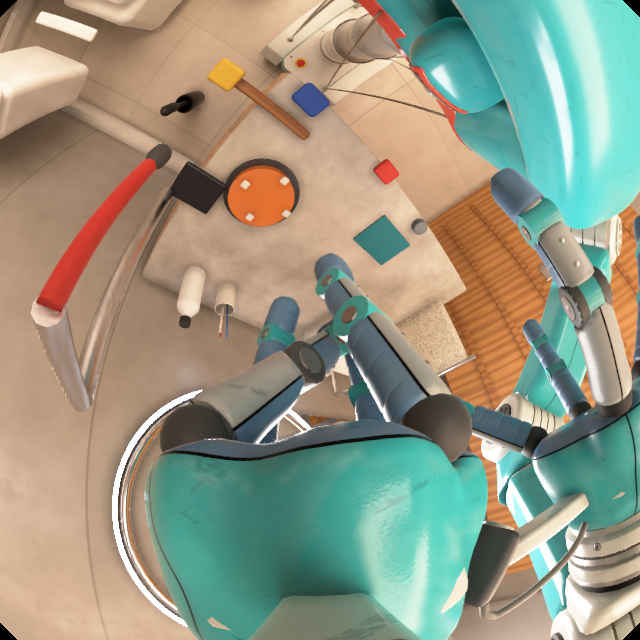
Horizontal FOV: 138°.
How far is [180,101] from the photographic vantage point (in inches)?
31.12

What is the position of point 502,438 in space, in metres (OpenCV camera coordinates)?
(0.087, 0.056, 0.096)

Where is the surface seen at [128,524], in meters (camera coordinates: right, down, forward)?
(-0.403, 0.430, 0.334)

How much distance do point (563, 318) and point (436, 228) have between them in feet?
5.521

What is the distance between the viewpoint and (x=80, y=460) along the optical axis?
0.353 meters

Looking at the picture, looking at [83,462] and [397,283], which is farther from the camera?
[397,283]

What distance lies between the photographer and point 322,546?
2.3 centimetres

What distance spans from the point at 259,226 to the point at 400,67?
4.005ft

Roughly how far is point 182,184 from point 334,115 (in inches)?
15.02

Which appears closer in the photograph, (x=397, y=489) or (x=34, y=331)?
(x=397, y=489)

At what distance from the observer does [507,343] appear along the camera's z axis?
112.8 centimetres

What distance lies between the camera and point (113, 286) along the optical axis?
0.316m

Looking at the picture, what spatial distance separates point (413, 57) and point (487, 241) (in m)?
1.560

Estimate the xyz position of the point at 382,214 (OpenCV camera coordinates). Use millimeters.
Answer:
(177, -298, 696)

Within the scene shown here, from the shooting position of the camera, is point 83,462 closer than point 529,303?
Yes

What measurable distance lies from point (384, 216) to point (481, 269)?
1.024 metres

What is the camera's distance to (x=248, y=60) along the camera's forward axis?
0.793 m

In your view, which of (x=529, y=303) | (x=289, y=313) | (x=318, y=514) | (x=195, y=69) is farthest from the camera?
(x=529, y=303)

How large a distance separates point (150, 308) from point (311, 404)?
2.308 ft

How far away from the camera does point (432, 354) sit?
99.5 centimetres

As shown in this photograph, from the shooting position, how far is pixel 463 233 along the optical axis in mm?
1517

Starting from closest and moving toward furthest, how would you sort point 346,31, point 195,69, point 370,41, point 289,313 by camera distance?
point 289,313 → point 370,41 → point 346,31 → point 195,69

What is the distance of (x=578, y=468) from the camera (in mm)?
52
